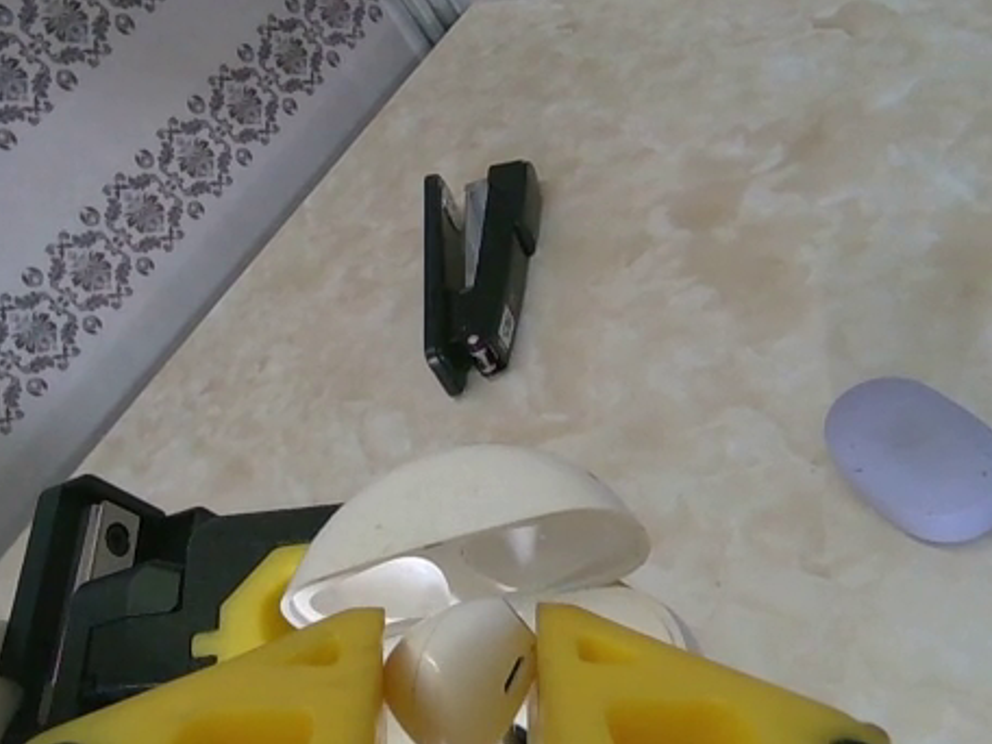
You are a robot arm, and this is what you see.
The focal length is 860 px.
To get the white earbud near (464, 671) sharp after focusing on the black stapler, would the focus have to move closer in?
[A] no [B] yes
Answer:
B
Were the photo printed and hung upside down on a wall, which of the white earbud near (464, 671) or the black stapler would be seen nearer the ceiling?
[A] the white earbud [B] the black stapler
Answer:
A
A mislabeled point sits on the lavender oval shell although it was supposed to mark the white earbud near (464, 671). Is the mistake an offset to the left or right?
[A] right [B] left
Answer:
A
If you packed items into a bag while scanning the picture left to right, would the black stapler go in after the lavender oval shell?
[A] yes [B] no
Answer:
B
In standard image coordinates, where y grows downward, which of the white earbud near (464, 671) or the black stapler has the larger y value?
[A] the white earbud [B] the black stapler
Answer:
A
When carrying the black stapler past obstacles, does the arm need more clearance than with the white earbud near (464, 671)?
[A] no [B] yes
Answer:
B
